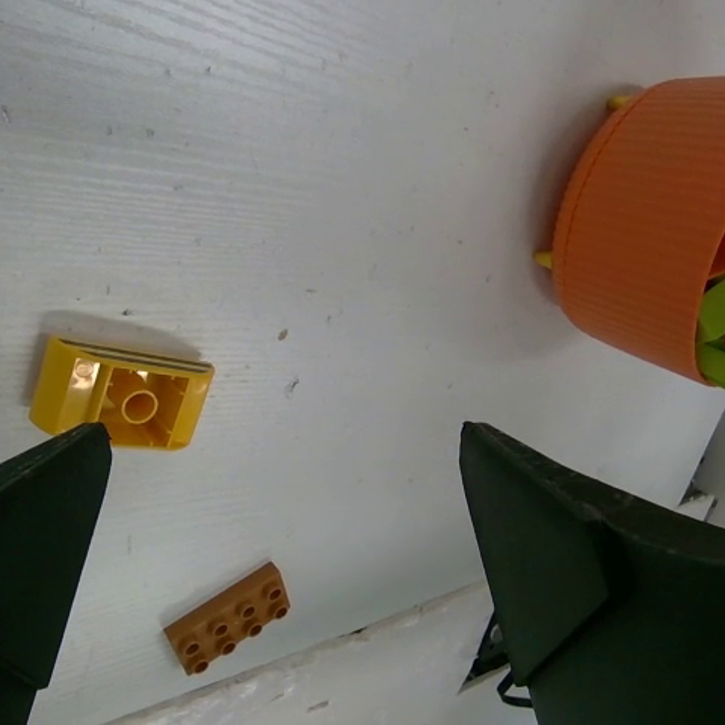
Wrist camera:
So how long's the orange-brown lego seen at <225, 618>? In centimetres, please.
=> Somewhere around 6 cm.
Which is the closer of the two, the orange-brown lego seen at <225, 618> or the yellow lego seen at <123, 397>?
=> The yellow lego, it seems.
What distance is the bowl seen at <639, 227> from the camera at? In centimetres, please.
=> Maybe 27 cm.
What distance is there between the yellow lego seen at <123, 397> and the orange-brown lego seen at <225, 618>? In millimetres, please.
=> ~150 mm
